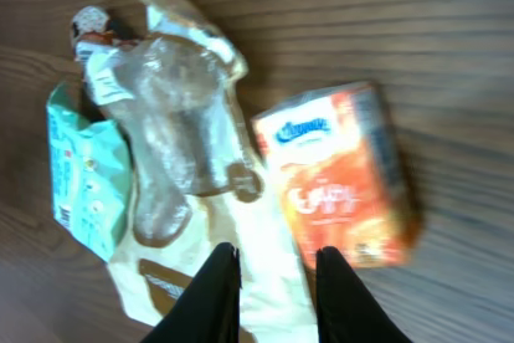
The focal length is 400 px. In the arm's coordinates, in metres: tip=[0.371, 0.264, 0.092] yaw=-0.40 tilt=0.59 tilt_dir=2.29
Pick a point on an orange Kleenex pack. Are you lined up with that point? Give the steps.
Orange Kleenex pack: pixel (325, 142)
Where the gripper would land: (395, 169)
Gap right in the picture: about -0.026 m
Gap up in the picture: about 0.011 m
Picture right, in the arm's axes = (cos(yaw), sin(yaw)) = (cos(-0.40), sin(-0.40)) = (0.921, -0.389)
Picture up, in the arm's axes = (-sin(yaw), cos(yaw)) = (0.389, 0.921)
Move = gap right * picture right + gap up * picture up = -0.026 * (0.921, -0.389) + 0.011 * (0.389, 0.921) = (-0.020, 0.020) m
New position = tip + move = (0.371, 0.264) + (-0.020, 0.020) = (0.351, 0.284) m
Distance to move = sqrt((-0.020)^2 + 0.020^2) = 0.028 m
Lined up (within 0.02 m)? 0.028 >= 0.02, so no
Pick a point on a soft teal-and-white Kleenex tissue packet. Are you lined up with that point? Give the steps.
Soft teal-and-white Kleenex tissue packet: pixel (88, 150)
Where the gripper would land: (395, 169)
Gap right in the picture: about -0.185 m
Gap up in the picture: about -0.014 m, after correcting for the viewing angle (in raw pixels, the point is above the landing spot)
Picture right, in the arm's axes = (cos(yaw), sin(yaw)) = (cos(-0.40), sin(-0.40)) = (0.921, -0.389)
Picture up, in the arm's axes = (-sin(yaw), cos(yaw)) = (0.389, 0.921)
Move = gap right * picture right + gap up * picture up = -0.185 * (0.921, -0.389) + (-0.014) * (0.389, 0.921) = (-0.176, 0.059) m
New position = tip + move = (0.371, 0.264) + (-0.176, 0.059) = (0.195, 0.323) m
Distance to move = sqrt((-0.176)^2 + 0.059^2) = 0.186 m
Lined up (within 0.02 m)? 0.186 >= 0.02, so no
